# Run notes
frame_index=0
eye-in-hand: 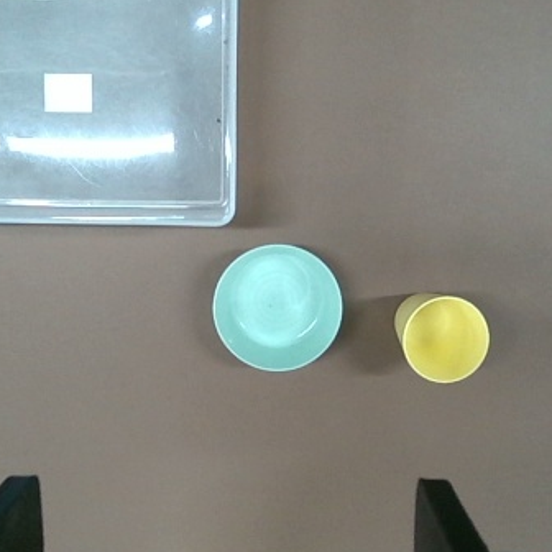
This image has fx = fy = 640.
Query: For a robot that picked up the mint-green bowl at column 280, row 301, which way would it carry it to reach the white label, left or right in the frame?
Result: left
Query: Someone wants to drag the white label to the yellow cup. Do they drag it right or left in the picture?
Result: right
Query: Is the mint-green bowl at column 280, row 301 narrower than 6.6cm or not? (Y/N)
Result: N
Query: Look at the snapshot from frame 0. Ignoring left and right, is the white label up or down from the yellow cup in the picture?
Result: up
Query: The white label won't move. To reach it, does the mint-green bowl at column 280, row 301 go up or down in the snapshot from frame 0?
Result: up
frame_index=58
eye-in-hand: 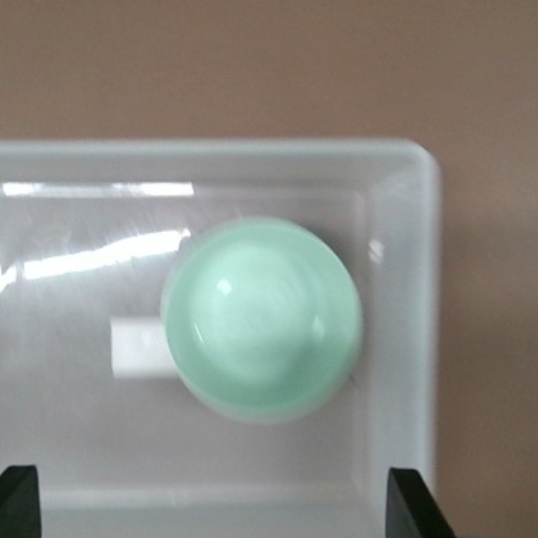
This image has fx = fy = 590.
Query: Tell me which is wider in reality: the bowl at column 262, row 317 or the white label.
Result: bowl
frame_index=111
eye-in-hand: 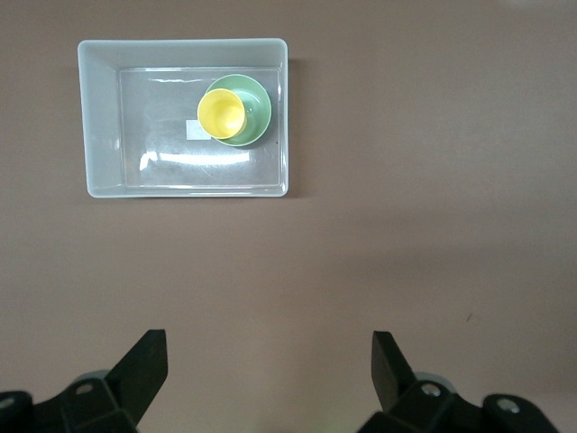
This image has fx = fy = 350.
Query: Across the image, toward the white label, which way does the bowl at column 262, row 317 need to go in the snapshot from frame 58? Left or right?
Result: left
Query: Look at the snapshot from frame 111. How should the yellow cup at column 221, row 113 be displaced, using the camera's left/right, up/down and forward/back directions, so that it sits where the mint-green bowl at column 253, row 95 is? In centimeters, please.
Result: right by 4.3 / up by 5.3 / forward by 7.0
